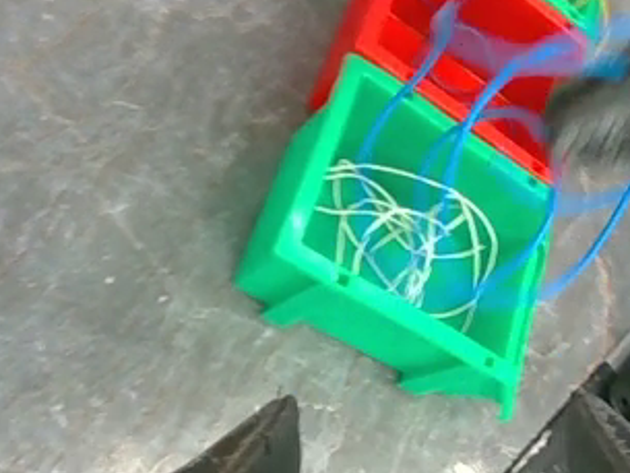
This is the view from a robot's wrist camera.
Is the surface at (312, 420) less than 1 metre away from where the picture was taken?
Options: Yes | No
Yes
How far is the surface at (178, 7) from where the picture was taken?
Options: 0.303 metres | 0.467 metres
0.467 metres
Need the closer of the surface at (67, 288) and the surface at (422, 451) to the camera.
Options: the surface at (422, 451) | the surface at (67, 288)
the surface at (67, 288)
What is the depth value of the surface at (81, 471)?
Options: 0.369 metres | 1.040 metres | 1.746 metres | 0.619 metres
0.369 metres
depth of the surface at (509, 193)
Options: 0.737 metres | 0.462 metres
0.462 metres
